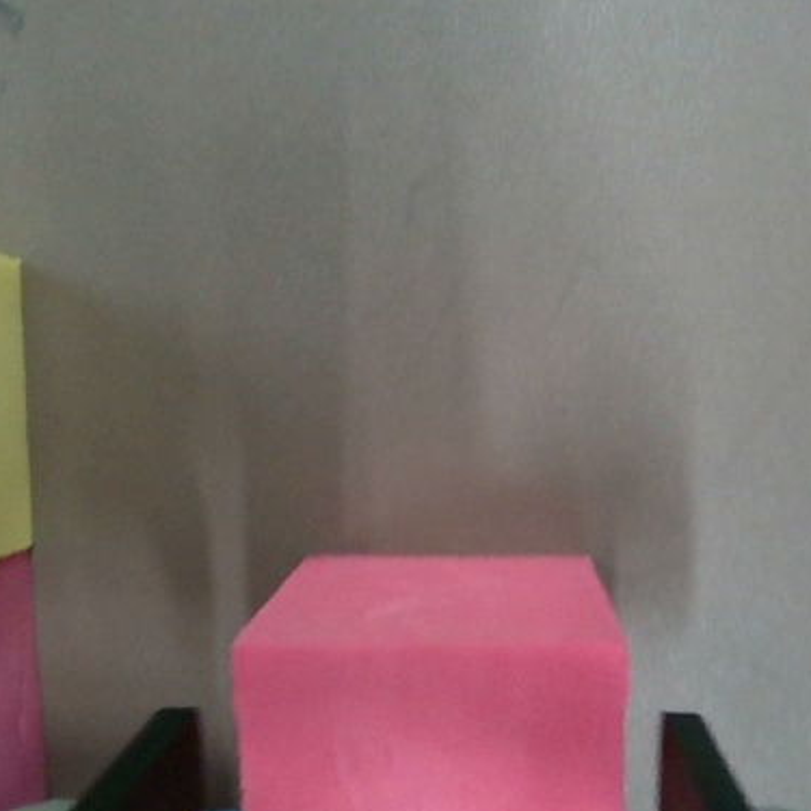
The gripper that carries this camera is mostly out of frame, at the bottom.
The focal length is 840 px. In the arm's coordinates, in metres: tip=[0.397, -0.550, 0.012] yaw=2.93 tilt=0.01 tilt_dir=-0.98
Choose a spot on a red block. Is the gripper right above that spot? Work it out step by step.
Red block: at (429, 703)
Going straight down, the gripper lands at: (430, 771)
Gap right in the image ≈ 0.003 m
Gap up in the image ≈ 0.029 m
Image right, in the arm's axes = (cos(yaw), sin(yaw)) = (cos(2.93), sin(2.93)) = (-0.978, 0.210)
Image up, in the arm's axes = (-sin(yaw), cos(yaw)) = (-0.210, -0.978)
Move = gap right × image right + gap up × image up = 0.003 × (-0.978, 0.210) + 0.029 × (-0.210, -0.978) = (-0.009, -0.028) m
Goal = tip + move = (0.397, -0.550) + (-0.009, -0.028) = (0.388, -0.578) m
Length of the move = √((-0.009)² + (-0.028)²) = 0.029 m
Lined up (within 0.02 m)? 0.029 ≥ 0.02, so no
